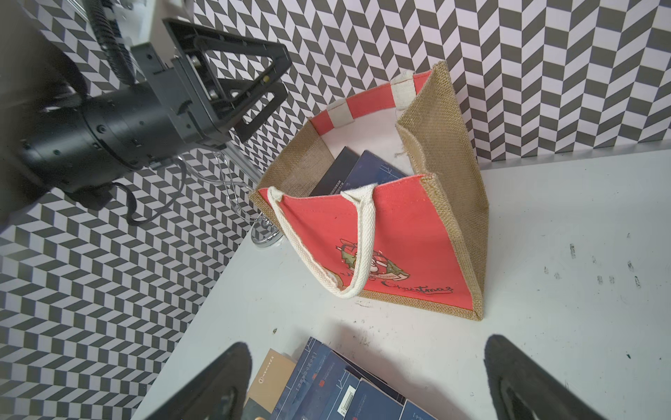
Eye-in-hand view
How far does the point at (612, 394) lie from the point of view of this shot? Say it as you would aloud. twenty-three centimetres
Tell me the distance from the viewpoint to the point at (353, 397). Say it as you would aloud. twenty-seven centimetres
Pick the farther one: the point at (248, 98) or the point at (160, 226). the point at (160, 226)
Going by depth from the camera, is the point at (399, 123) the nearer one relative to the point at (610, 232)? yes
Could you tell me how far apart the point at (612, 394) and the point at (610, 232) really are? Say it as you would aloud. eighteen centimetres
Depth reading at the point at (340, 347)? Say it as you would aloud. thirty-eight centimetres
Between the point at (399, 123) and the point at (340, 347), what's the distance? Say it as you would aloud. thirty-four centimetres
